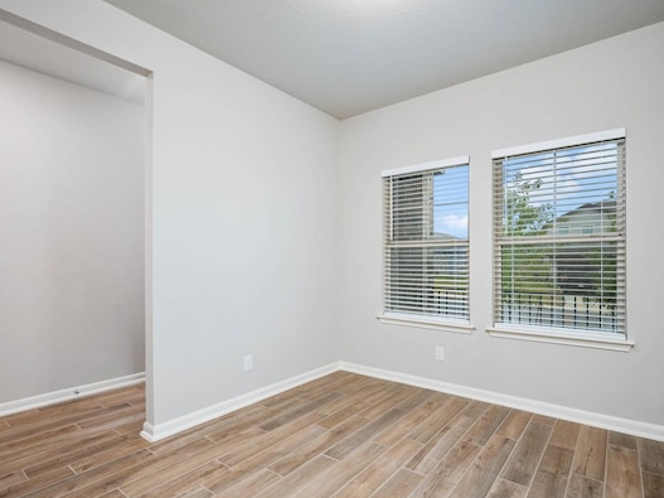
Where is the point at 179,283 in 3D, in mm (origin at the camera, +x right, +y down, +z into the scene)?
(-1093, 246, 2761)

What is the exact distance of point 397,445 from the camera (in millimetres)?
2460

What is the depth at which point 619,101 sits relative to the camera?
8.84 ft

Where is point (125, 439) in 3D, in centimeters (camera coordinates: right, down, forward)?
(-138, 127, 256)

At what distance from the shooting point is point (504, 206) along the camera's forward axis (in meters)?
3.22

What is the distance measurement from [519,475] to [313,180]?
2.98 metres

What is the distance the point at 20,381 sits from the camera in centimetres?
310

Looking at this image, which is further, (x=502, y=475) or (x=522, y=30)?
(x=522, y=30)

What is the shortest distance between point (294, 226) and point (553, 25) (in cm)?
252

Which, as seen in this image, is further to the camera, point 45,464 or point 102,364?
point 102,364

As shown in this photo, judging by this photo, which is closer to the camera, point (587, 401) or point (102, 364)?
point (587, 401)

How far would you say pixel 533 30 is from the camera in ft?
8.60

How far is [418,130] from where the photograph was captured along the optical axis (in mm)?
3688

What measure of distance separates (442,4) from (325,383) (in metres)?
3.19

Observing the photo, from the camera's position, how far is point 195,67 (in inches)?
114

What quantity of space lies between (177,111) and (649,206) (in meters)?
3.33

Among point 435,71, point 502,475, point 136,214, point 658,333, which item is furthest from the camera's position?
point 136,214

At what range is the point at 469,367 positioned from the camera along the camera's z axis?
331 centimetres

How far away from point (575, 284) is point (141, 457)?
321 centimetres

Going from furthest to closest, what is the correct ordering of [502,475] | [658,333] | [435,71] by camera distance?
[435,71], [658,333], [502,475]

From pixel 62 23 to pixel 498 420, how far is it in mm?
3803

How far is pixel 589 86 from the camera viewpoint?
9.20 feet

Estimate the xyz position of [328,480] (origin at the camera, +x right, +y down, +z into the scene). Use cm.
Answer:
(-2, 126, 207)
